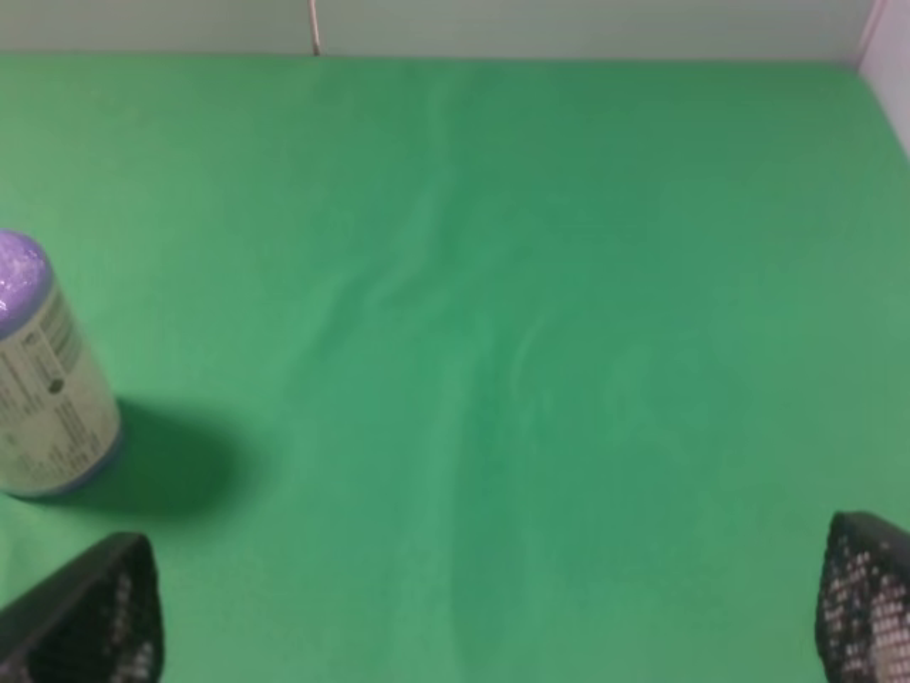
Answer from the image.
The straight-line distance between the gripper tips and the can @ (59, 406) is 293 millimetres.
